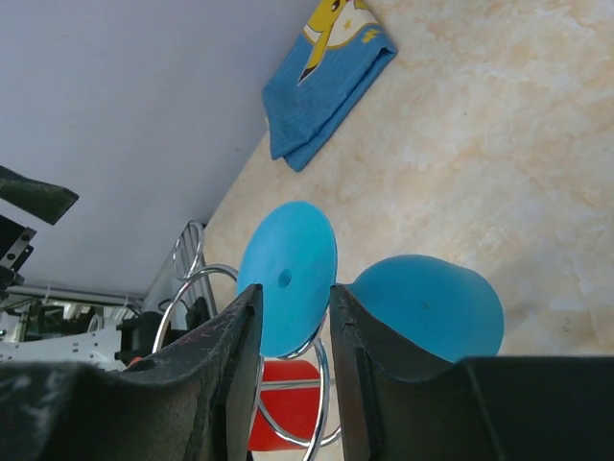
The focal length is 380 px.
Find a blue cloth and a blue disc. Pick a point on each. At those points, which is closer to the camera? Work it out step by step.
Blue cloth: at (336, 60), depth ~ 56.0 cm
Blue disc: at (291, 254), depth ~ 18.2 cm
Compare the depths: 18.2 < 56.0
Closer: blue disc
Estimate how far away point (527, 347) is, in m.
0.307
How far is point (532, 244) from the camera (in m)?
0.321
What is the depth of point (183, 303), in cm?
77.5
